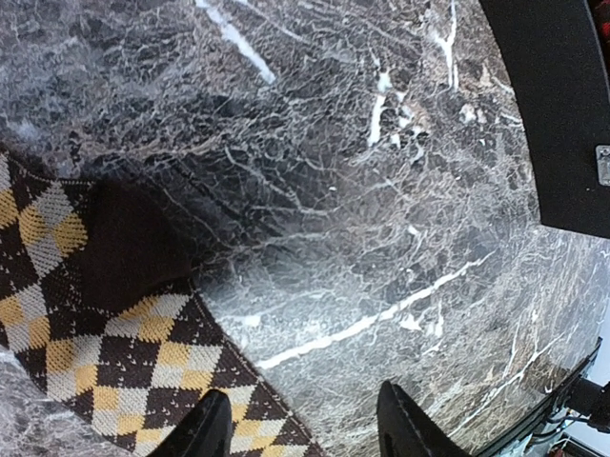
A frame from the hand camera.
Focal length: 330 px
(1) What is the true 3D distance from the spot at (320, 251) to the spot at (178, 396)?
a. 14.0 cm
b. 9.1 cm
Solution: b
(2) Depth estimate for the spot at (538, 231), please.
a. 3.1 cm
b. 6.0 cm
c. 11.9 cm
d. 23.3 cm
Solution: d
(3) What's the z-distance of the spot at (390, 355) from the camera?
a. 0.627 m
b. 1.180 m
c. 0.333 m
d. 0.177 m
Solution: d
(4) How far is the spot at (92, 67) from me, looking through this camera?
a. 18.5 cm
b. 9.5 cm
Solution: b
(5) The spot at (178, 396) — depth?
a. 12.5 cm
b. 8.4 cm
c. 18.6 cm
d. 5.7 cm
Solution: a
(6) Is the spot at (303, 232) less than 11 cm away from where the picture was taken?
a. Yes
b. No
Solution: b
